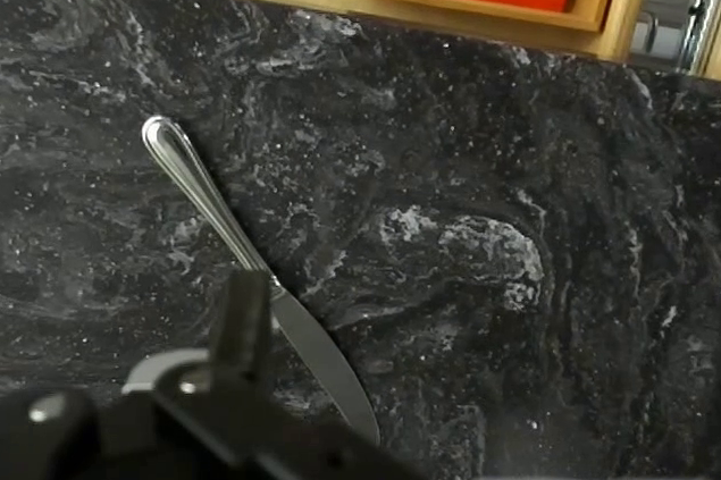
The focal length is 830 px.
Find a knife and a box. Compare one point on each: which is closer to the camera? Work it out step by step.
Knife: pixel (214, 204), depth ≈ 43.7 cm
Box: pixel (472, 0), depth ≈ 51.0 cm
Comparison: 43.7 < 51.0
Answer: knife
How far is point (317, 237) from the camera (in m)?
0.450
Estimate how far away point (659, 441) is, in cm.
48.7
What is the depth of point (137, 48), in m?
0.419
